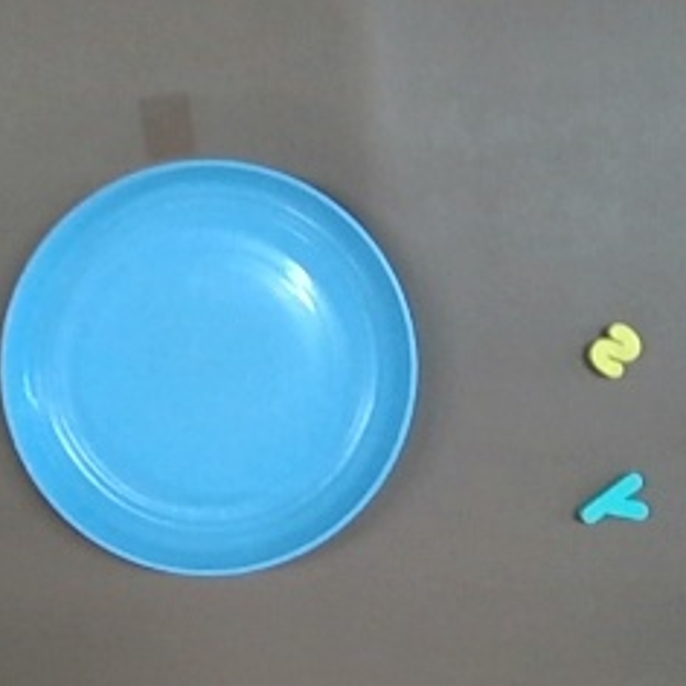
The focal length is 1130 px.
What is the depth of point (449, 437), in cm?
56.1
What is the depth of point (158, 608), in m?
0.568
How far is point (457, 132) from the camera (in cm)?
54.9
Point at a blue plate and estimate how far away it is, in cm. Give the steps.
Position in the image: (207, 370)
Edge pixels: (61, 515), (355, 221)
Apparent span = sqrt((355 - 61)**2 + (515 - 221)**2) = 416 px
True span ~ 19.9 cm
Distance = focal length * true span / apparent span = 1130 * 19.9 / 416 = 54.1 cm
